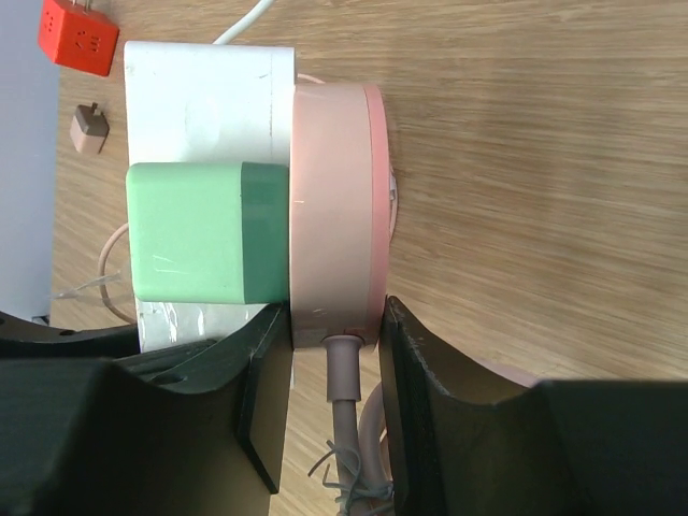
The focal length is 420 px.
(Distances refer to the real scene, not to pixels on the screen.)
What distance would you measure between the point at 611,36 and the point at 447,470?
220mm

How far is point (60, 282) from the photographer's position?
63.8cm

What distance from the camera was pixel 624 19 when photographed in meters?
0.192

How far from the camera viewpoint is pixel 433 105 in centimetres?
25.2

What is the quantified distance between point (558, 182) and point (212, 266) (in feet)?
0.584

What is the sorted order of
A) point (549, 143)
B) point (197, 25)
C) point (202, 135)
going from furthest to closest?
point (197, 25), point (549, 143), point (202, 135)

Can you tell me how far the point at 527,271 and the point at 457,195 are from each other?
0.192 feet

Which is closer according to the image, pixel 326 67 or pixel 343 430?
pixel 343 430

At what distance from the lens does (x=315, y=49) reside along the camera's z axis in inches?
12.01

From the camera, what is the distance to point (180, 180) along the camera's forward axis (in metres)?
0.116

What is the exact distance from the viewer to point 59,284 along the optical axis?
642 mm

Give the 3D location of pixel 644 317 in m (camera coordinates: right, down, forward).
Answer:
(0.139, 0.028, 0.194)

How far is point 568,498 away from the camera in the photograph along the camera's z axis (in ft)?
0.108

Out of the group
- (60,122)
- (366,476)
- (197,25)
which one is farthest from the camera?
(60,122)

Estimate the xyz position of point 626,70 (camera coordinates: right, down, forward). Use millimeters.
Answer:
(130, -87, 193)

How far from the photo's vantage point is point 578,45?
20.4 cm

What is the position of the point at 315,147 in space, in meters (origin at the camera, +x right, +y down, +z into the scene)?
(-0.008, -0.031, 0.118)

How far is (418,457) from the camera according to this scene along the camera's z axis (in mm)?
77

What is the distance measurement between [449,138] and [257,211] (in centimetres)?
16.5

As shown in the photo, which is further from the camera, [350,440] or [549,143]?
[549,143]

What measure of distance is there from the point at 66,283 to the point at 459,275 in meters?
0.618

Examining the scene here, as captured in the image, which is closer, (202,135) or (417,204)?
(202,135)
